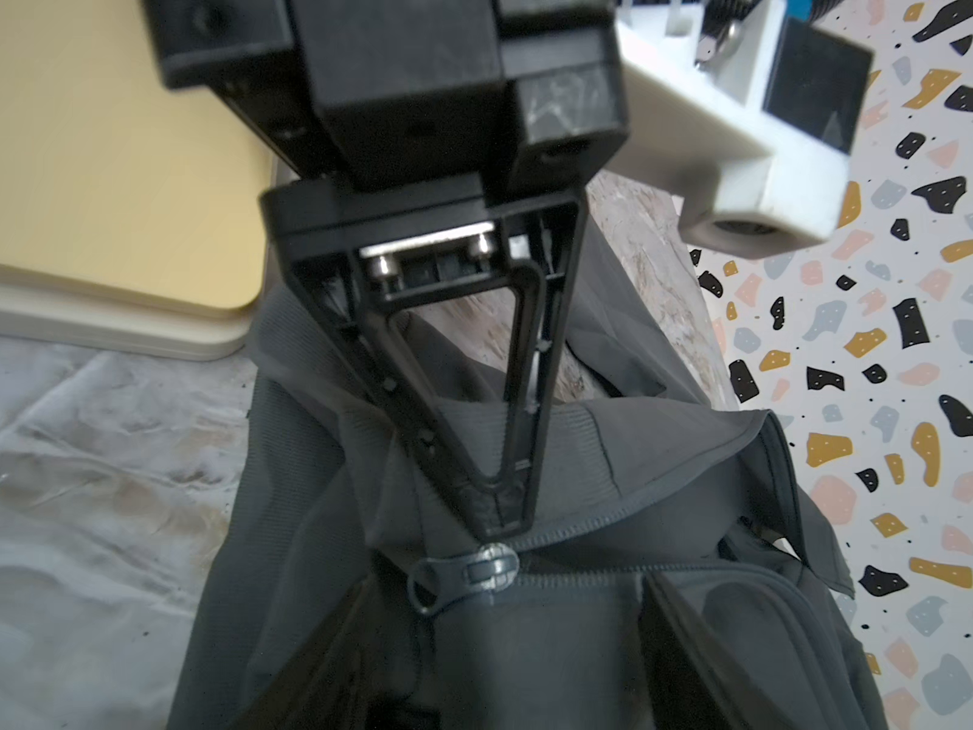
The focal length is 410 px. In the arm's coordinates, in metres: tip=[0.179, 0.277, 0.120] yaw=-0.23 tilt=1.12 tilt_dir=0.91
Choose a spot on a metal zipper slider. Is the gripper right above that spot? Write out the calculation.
Metal zipper slider: at (481, 571)
Where the gripper would land: (490, 595)
Error right in the image ≈ -0.001 m
Error up in the image ≈ 0.005 m
Image right, in the arm's axes = (cos(yaw), sin(yaw)) = (cos(-0.23), sin(-0.23)) = (0.974, -0.228)
Image up, in the arm's axes = (-sin(yaw), cos(yaw)) = (0.228, 0.974)
Move = error right × image right + error up × image up = -0.001 × (0.974, -0.228) + 0.005 × (0.228, 0.974) = (0.000, 0.005) m
Goal = tip + move = (0.179, 0.277) + (0.000, 0.005) = (0.179, 0.282) m
Distance to move = √(0.000² + 0.005²) = 0.005 m
Lined up (within 0.02 m)? 0.005 < 0.02, so yes
